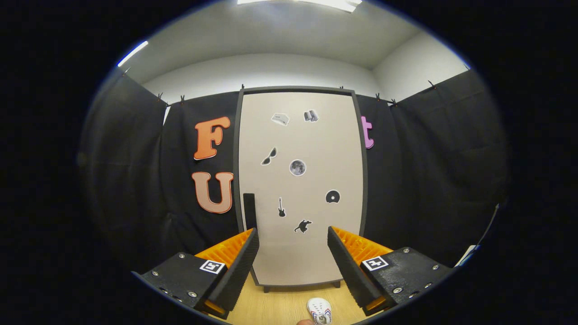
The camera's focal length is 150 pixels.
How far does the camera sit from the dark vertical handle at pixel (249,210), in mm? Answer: About 340mm.
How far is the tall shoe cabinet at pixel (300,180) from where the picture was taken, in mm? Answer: 380mm, roughly.
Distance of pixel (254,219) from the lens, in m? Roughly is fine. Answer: 0.34m or so.
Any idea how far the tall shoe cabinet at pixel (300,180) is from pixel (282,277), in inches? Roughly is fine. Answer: Best guess: 15in.
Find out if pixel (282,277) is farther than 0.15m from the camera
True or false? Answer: True.
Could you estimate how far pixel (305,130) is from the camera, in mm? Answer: I'd say 388mm.
